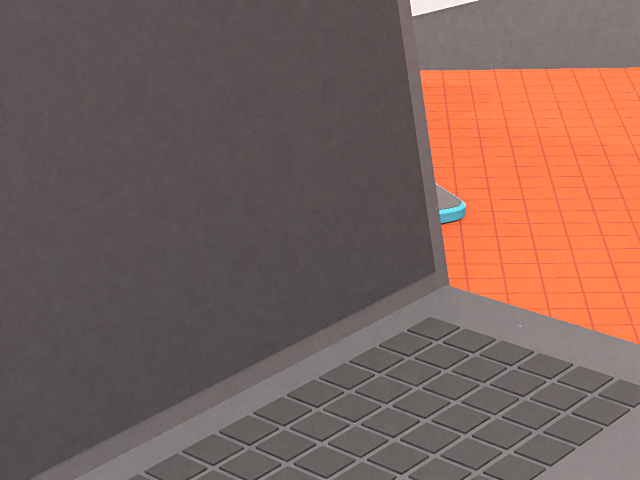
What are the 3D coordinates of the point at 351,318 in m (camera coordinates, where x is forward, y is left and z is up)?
(0.675, -0.013, -0.033)

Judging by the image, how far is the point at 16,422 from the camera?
0.549 m

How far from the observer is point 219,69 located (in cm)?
60.8

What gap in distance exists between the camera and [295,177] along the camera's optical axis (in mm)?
643

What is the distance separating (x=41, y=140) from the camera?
54.8 centimetres

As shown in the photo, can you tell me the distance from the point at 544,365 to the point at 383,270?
0.284ft

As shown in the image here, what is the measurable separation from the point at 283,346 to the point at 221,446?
2.75 inches

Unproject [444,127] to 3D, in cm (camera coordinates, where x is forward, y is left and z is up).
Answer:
(97.4, -7.6, 6.9)

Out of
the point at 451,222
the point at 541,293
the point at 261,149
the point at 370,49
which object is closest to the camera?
the point at 261,149

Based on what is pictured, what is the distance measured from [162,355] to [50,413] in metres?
0.055

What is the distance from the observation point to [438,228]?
71.5cm

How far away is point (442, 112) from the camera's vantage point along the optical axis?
1.002 m

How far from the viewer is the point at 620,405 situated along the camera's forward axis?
61.1cm

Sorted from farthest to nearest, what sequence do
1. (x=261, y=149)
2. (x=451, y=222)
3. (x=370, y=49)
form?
1. (x=451, y=222)
2. (x=370, y=49)
3. (x=261, y=149)

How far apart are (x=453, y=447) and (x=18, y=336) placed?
0.163 m

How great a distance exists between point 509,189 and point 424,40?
3.249 m

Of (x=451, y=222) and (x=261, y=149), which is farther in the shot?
(x=451, y=222)

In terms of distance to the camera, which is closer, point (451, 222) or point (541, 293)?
point (541, 293)

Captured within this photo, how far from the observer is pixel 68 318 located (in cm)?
56.2

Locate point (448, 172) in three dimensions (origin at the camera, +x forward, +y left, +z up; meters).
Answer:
(0.898, -0.073, 0.038)

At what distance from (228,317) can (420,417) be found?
84 millimetres

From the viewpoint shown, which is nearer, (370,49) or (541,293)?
(370,49)

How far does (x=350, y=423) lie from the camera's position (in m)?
0.603
